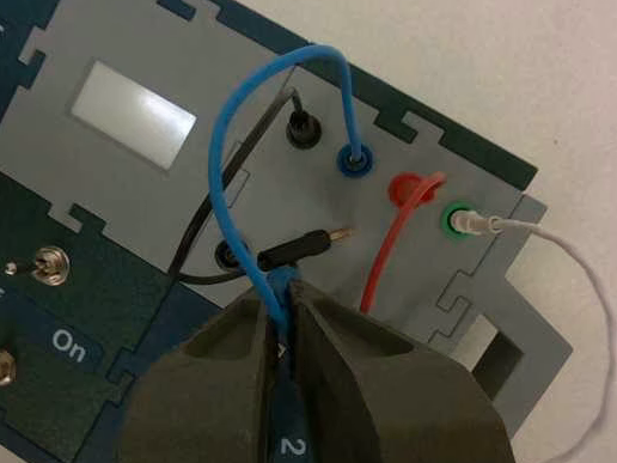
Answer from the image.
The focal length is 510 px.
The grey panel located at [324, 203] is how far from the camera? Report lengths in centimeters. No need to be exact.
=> Approximately 20 cm.
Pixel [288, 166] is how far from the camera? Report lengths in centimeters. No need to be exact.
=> Approximately 20 cm.
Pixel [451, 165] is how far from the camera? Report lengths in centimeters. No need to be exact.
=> Approximately 20 cm.
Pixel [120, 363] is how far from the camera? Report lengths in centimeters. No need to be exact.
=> Approximately 21 cm.
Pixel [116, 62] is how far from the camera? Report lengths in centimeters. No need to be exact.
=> Approximately 20 cm.
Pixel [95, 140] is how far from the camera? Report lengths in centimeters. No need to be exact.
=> Approximately 20 cm.
